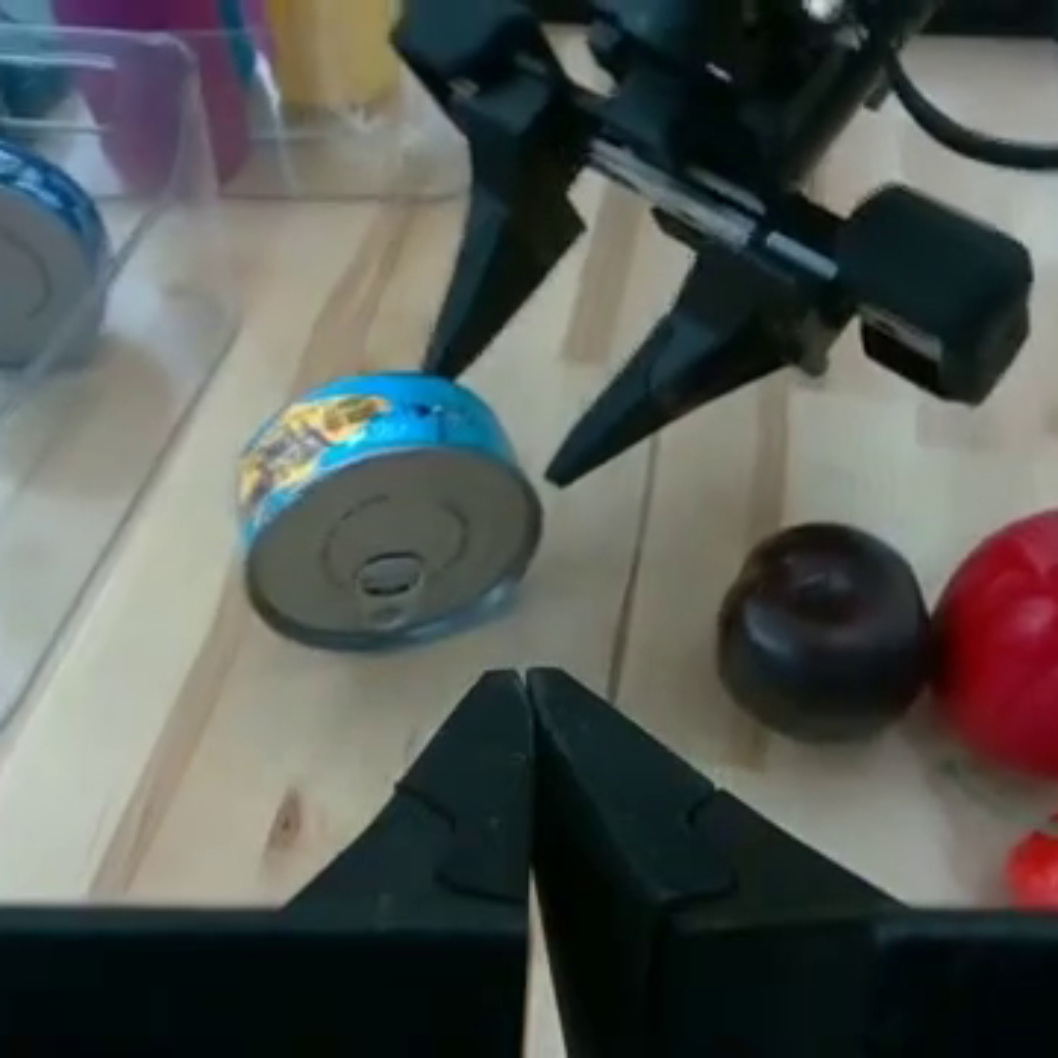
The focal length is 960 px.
The width across the can @ (389, 512) works out to 3.1 inches.
